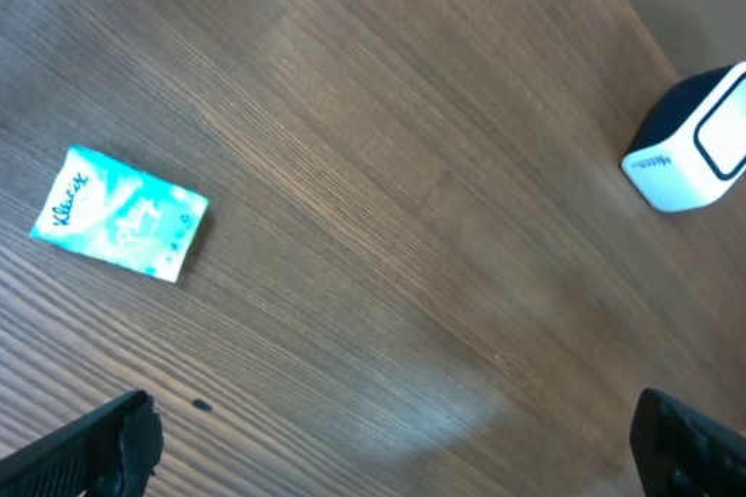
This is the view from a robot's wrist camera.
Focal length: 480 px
Do I correct left or right to get aligned with the crinkled packet?
(a) right
(b) left
=> b
Estimate how much forward motion is left before the fingertips draw even with the crinkled packet.
(a) 30.0 centimetres
(b) 16.1 centimetres
=> b
